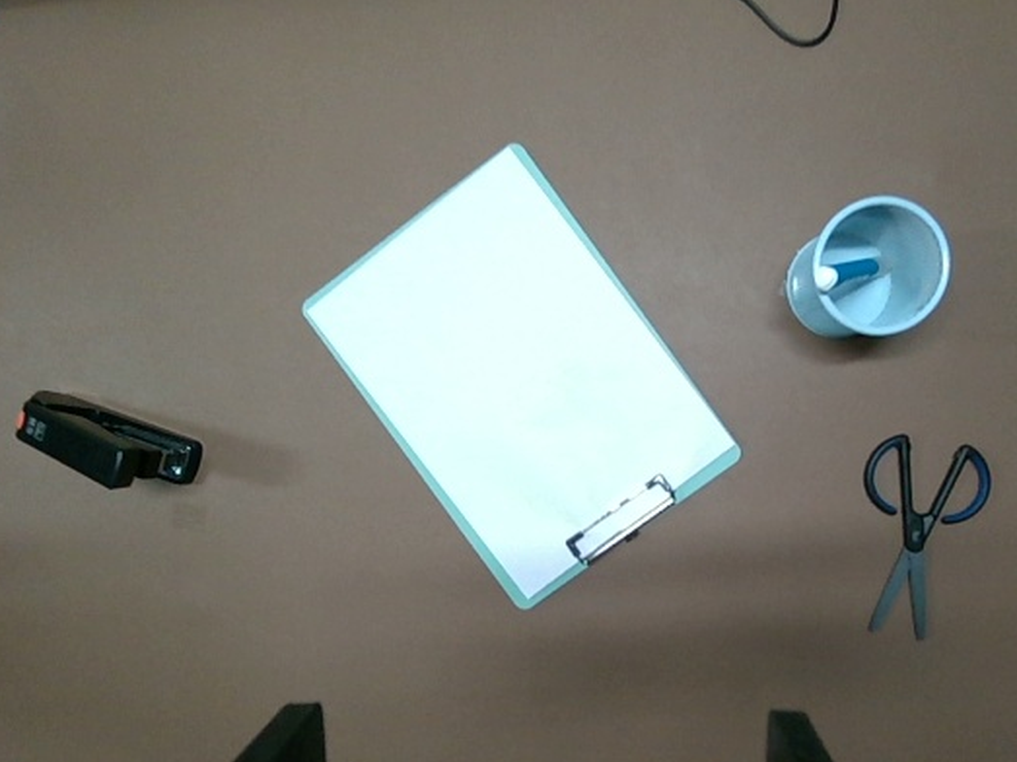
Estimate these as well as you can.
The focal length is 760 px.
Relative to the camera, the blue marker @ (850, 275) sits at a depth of 51.4 cm.
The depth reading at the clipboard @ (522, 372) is 60.4 cm.
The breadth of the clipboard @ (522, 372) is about 30.7 cm.
